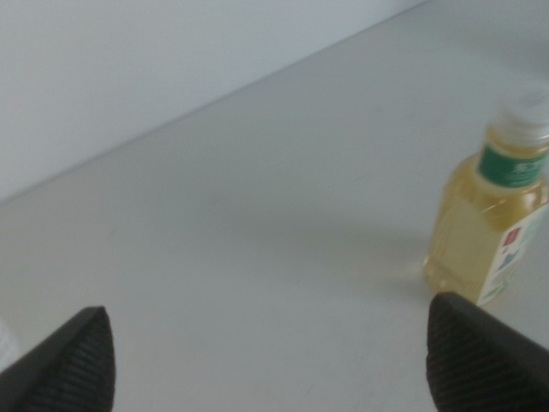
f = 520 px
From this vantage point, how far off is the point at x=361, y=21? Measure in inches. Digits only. 27
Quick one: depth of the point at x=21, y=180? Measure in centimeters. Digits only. 60
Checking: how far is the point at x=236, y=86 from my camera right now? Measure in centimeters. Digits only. 66
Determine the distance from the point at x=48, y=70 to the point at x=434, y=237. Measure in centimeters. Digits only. 41
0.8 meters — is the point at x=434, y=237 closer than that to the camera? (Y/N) Y
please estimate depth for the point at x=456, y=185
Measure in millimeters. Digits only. 388
